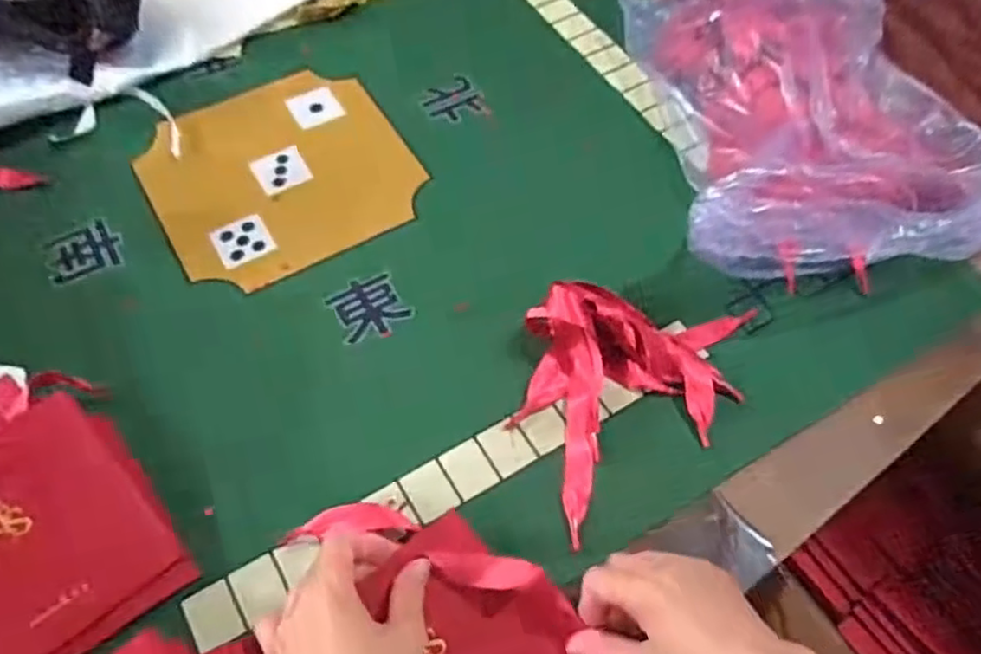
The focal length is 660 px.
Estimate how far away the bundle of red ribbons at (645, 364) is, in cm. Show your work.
Edge pixels: (576, 281), (576, 551)
Physical span: about 19.7 cm
Span in pixels = 551 - 281 = 270 px
Distance from the camera = focal length * physical span / span in pixels = 660 * 19.7 / 270 = 48.2 cm
